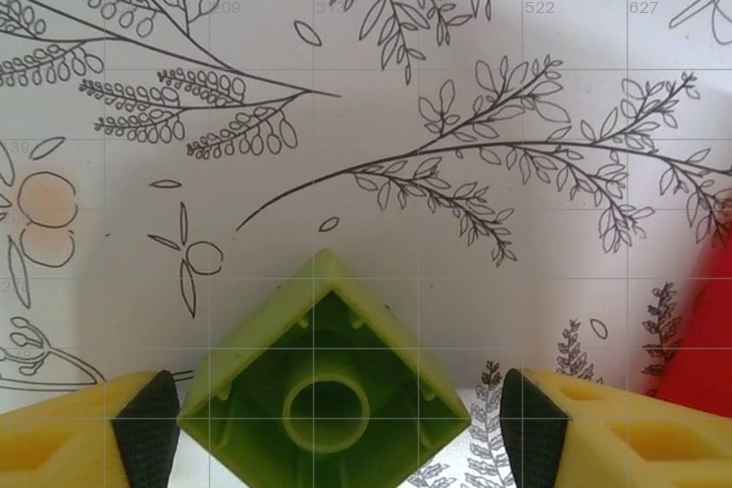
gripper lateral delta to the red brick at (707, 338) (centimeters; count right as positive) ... +7
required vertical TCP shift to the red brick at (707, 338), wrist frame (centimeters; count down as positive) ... -1
